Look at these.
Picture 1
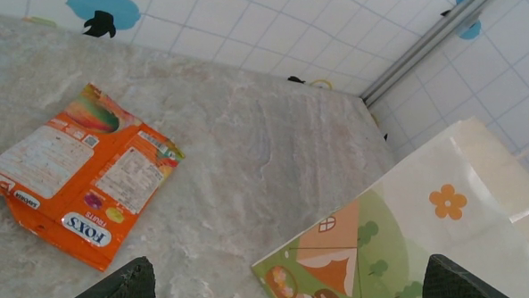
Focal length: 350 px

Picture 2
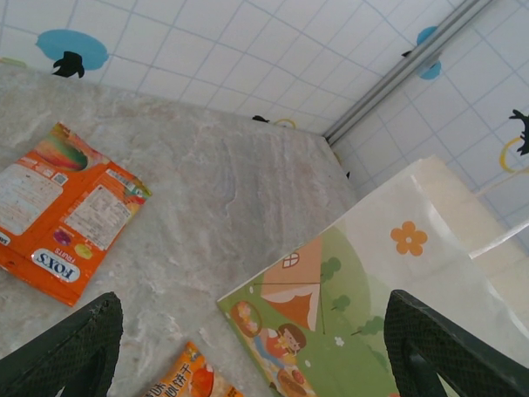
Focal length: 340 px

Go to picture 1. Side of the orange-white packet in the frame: left.
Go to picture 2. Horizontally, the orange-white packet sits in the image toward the left.
